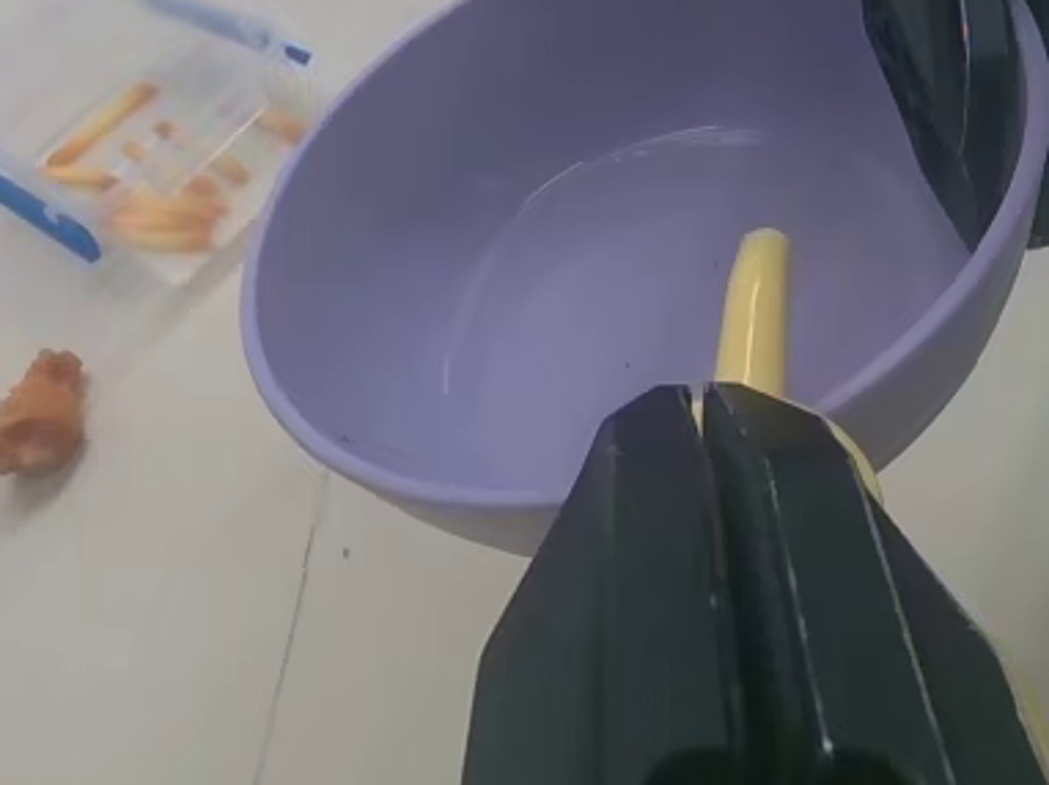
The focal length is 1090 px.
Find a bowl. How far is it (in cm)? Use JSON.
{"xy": [495, 251], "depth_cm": 22.3}
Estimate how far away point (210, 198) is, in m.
0.480
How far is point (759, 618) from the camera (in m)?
0.065
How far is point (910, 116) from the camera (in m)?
0.174
